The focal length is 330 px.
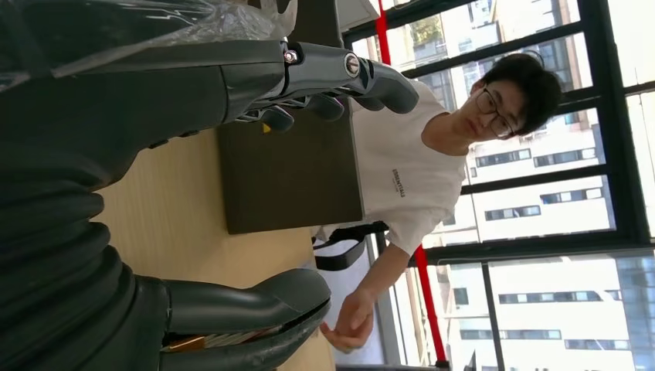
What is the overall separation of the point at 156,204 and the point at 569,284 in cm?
317.5

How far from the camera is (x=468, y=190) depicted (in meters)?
2.629

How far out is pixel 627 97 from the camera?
2.183 metres

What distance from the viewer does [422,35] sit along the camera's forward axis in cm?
264.1

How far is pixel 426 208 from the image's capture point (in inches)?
35.70

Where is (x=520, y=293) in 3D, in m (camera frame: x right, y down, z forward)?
(1.585, 0.867, 2.739)

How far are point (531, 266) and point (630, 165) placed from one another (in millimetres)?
1002

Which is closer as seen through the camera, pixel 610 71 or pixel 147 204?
pixel 147 204

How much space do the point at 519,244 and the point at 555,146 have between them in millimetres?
772

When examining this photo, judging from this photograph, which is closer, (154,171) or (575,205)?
(154,171)

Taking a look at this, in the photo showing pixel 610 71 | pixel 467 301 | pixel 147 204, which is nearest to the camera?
pixel 147 204

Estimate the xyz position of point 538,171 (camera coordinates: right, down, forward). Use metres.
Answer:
(1.557, -0.126, 2.464)

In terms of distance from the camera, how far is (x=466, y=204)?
2668mm

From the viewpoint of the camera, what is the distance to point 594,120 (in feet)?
7.515

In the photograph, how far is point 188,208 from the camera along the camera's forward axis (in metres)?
0.446

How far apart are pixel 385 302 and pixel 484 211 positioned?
3.535 ft

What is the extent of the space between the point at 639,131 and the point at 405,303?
2.093 meters

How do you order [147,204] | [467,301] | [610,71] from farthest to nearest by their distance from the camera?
[467,301]
[610,71]
[147,204]

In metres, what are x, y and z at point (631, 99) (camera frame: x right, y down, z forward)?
(1.991, -0.591, 2.174)

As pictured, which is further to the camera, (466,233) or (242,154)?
(466,233)

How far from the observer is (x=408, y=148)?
2.973 feet

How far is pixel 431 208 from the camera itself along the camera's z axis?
0.905m

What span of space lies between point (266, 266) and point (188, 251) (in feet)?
0.640
